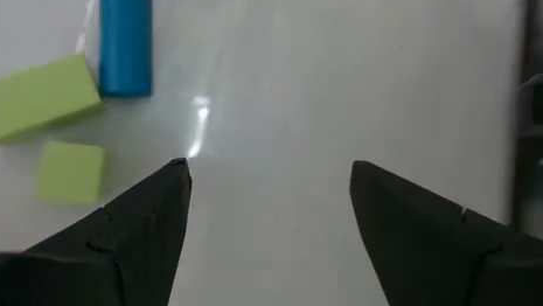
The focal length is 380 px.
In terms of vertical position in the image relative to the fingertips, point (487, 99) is further up.
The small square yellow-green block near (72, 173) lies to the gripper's left.
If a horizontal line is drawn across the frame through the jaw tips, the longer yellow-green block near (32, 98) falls above it.
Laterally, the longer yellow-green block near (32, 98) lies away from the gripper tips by 4 inches to the left.
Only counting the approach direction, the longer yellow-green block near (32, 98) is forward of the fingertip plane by 3 inches.
